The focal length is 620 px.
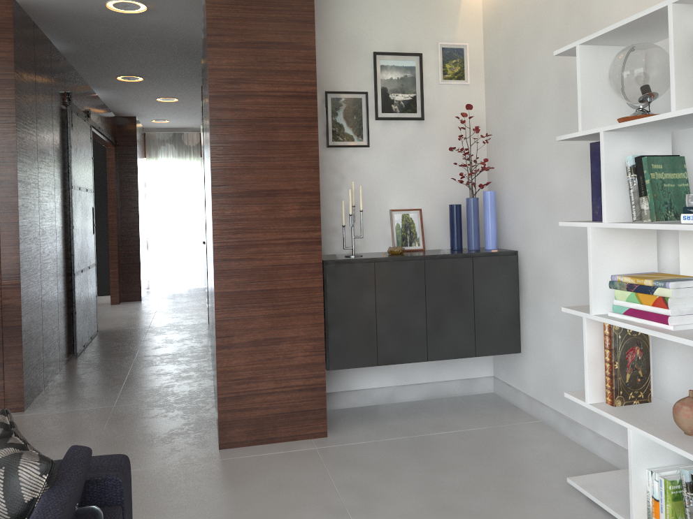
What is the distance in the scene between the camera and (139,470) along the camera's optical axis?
2.95 metres

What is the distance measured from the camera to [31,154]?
4.06 m

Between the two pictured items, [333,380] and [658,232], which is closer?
[658,232]

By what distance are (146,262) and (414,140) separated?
6.75 metres

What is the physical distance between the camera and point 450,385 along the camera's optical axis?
3.90m

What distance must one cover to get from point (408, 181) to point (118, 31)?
2.51 metres

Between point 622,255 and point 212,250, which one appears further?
point 212,250

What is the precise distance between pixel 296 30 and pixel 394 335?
169cm

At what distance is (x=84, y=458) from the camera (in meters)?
1.54

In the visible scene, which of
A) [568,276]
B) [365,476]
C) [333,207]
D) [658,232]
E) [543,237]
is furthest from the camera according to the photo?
[333,207]

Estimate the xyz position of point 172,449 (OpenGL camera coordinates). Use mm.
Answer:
(-875, -951, -3195)

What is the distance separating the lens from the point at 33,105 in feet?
13.6

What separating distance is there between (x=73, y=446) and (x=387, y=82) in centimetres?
276

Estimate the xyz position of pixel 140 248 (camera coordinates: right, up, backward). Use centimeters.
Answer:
(-287, 16, -864)

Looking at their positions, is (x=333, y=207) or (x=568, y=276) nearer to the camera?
(x=568, y=276)

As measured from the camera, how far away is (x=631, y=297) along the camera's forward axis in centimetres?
225

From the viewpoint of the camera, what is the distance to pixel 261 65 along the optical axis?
3.07 metres

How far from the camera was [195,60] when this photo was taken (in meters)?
5.38

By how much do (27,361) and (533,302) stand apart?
311 cm

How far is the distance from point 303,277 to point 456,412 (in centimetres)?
123

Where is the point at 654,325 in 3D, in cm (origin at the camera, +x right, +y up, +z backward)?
(106, -22, -215)

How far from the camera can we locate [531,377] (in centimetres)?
352

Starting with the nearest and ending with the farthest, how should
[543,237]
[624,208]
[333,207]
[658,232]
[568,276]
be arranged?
[624,208]
[658,232]
[568,276]
[543,237]
[333,207]
